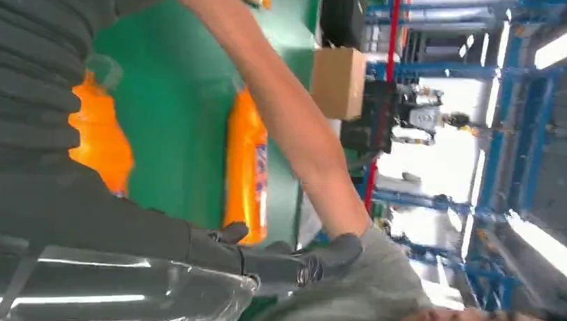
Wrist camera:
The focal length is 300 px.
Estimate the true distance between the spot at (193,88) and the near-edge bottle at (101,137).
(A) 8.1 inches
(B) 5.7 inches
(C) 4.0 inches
(A) 8.1 inches

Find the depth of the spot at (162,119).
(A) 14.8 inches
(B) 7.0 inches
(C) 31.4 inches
(A) 14.8 inches

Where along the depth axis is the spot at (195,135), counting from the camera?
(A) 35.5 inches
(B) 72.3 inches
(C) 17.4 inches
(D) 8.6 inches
(C) 17.4 inches

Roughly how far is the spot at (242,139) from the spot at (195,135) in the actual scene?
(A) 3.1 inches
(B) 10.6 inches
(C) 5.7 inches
(A) 3.1 inches

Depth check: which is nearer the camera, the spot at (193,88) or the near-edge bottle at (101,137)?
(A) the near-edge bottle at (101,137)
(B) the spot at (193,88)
(A) the near-edge bottle at (101,137)

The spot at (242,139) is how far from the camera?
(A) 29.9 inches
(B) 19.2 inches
(B) 19.2 inches

